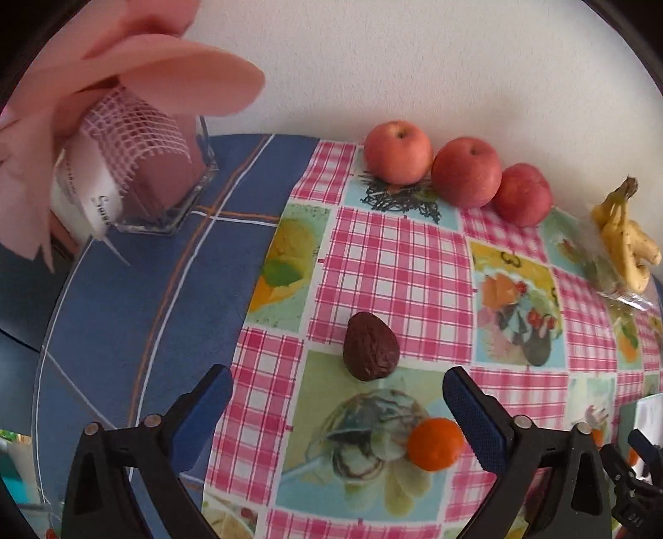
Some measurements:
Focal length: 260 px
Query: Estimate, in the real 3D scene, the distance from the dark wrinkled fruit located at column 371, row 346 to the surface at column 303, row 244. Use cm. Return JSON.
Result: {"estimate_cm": 10.3}
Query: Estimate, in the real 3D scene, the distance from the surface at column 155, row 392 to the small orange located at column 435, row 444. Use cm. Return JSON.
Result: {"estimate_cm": 19.7}
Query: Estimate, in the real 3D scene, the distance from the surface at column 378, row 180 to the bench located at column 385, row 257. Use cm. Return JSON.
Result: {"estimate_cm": 10.2}
